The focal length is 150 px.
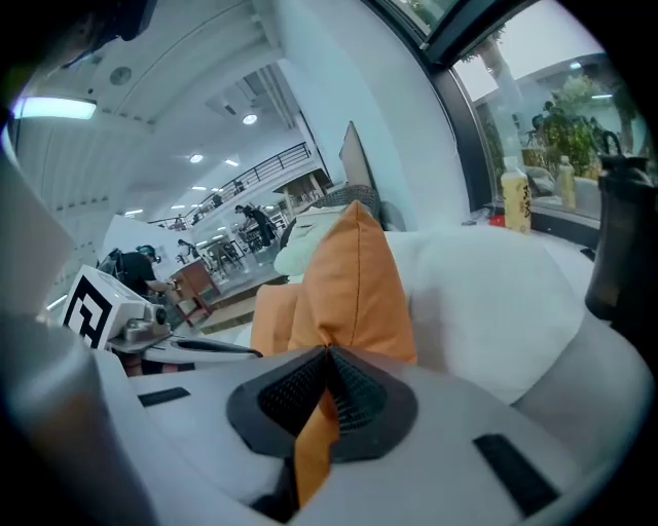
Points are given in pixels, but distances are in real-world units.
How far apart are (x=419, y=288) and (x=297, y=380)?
8.36 inches

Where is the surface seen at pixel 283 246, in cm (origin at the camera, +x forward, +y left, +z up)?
(80.1, 24.1, 11.3)

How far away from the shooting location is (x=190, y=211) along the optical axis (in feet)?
17.861

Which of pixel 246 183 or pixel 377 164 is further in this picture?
pixel 246 183

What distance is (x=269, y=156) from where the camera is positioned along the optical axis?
5.361 meters

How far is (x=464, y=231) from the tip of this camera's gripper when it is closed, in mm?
235

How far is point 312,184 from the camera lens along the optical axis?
5.647 feet

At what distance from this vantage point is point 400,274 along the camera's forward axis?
0.809ft

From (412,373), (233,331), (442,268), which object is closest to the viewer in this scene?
(412,373)

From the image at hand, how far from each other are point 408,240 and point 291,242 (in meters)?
0.539

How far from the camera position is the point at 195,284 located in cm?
155.1

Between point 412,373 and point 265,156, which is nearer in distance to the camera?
point 412,373

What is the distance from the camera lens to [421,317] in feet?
0.656

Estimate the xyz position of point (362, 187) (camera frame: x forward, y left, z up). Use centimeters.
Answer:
(67.7, -16.0, 37.9)

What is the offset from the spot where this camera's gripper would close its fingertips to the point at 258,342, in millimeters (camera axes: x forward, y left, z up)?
(168, 132, -96)

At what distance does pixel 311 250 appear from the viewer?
496 millimetres

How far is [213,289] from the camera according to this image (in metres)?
1.818

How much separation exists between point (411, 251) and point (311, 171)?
158.6 cm

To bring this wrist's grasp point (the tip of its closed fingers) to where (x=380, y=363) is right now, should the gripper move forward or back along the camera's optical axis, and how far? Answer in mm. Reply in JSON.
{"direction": "back", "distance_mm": 26}

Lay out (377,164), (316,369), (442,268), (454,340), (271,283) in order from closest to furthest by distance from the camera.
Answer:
(316,369) → (454,340) → (442,268) → (377,164) → (271,283)

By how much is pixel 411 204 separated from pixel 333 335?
1.683 feet

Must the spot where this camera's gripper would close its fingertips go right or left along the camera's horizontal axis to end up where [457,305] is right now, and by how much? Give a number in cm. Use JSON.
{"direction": "right", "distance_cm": 16.9}

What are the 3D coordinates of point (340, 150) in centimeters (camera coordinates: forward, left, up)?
(105.0, -9.6, 92.3)

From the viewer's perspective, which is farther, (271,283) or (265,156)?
(265,156)

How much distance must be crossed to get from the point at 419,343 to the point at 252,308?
1412 millimetres

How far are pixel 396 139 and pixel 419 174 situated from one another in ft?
0.441

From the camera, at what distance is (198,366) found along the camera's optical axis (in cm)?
8.9
